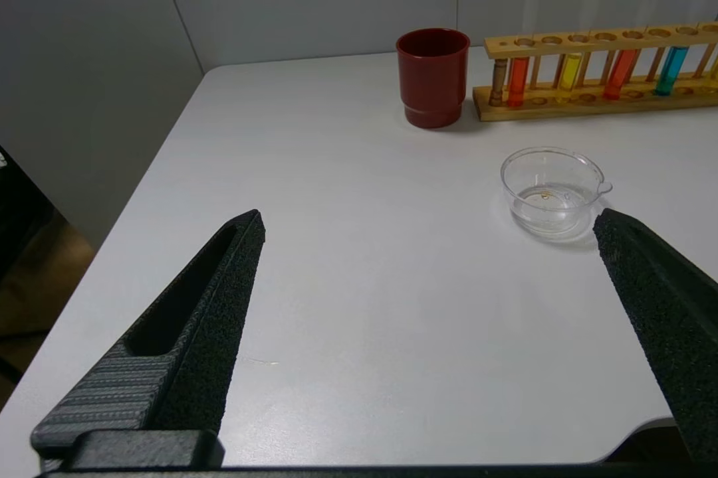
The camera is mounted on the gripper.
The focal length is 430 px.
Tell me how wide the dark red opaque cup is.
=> ~7.3 cm
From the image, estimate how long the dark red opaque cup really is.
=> ~11.4 cm
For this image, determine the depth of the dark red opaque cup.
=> ~46.0 cm
